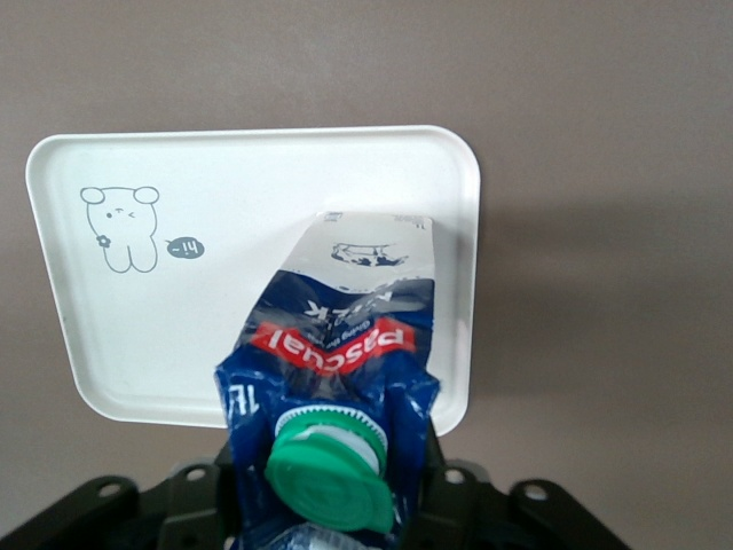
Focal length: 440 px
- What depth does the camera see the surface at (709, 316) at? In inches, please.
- Roughly 11.4 inches.
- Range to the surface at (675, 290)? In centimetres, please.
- Roughly 28.6 centimetres.
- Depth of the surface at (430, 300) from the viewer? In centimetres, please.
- Roughly 16.6 centimetres.
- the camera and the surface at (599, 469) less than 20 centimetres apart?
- No.
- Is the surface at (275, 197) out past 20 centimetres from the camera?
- Yes.
